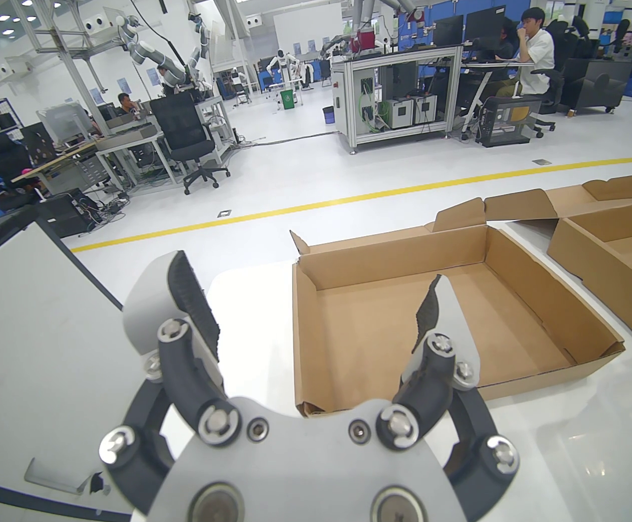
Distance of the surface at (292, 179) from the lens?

2.66 m

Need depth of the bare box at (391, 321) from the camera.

0.34 m

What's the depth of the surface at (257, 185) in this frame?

2.70 m

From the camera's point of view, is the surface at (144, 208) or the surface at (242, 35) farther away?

the surface at (242, 35)

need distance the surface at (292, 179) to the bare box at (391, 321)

2.55 m

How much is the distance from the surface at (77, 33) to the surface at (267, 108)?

3.63 m

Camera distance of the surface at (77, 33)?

2.64 m

